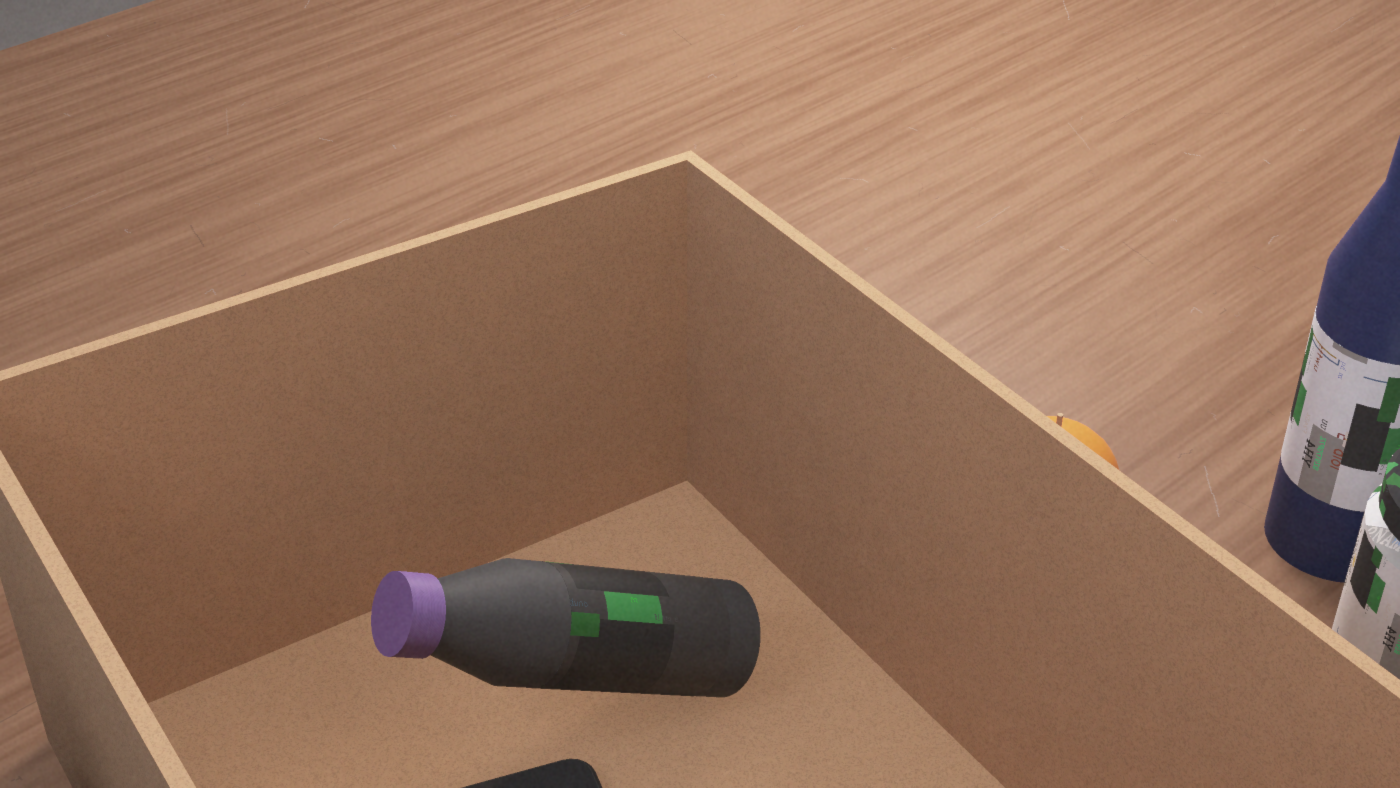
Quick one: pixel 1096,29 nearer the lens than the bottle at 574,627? no
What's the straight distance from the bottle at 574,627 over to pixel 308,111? They're about 57.5cm apart.
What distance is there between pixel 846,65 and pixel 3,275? Approximately 53.0cm.
